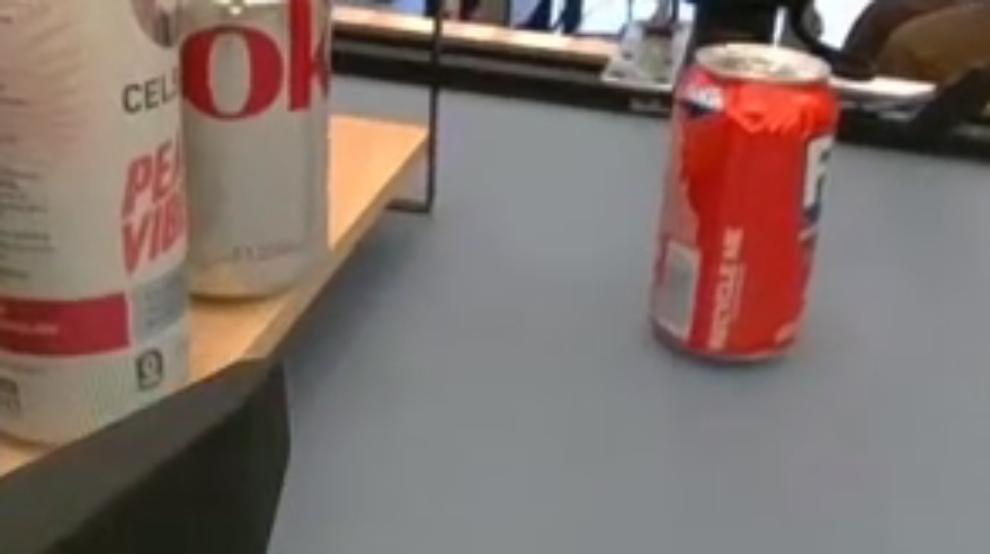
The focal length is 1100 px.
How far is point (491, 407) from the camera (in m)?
0.423
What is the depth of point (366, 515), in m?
0.357
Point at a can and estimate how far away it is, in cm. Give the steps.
Position in the image: (745, 204)
Endpoints: (665, 193), (819, 212)
Span in the image = sqrt((819 - 665)^2 + (212 - 193)^2) = 155 px
Actual span: about 6.3 cm
Depth = focal length * actual span / span in the image = 1100 * 6.3 / 155 = 44.7 cm
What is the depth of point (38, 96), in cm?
25.3
